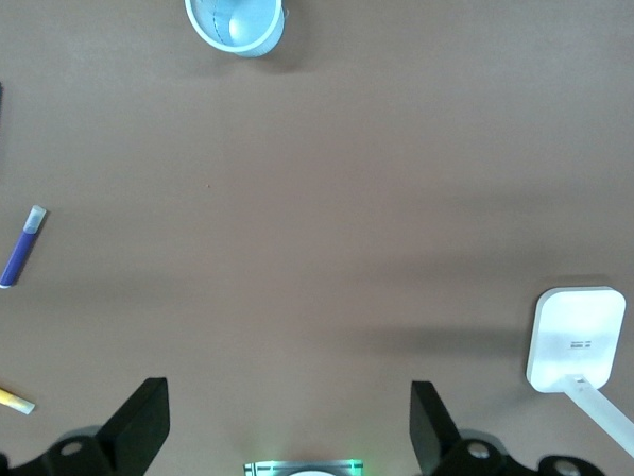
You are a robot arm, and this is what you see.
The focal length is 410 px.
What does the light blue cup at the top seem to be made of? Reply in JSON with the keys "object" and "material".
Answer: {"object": "light blue cup", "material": "plastic"}
From the camera's point of view, which is nearer: the surface at (x=562, y=313) or the surface at (x=215, y=462)?
Answer: The surface at (x=562, y=313).
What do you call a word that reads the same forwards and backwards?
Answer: A palindrome
Need depth of the surface at (x=518, y=83) from the camera. Answer in m.
Answer: Roughly 0.498m.
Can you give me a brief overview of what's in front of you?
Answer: I see a plain greyish-brown surface with a light blue cup at the top, a blue marker on the left and part of a yellow one below it. A white, rounded-square object with a handle lies on the right. Two dark gripper fingers reach in from the bottom, with a partly visible greenish, see-through item between them.
which is nearer, the surface at (x=600, y=56) or the surface at (x=523, y=340)
Answer: The surface at (x=600, y=56).
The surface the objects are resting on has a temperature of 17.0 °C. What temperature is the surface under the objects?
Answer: The surface is at 17.0 °C.
Let me know the depth of the blue cup at (x=236, y=15). Answer in m.
Answer: Roughly 0.473m.
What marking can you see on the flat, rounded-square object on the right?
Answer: It has a small row of grey marks on its otherwise plain white face.
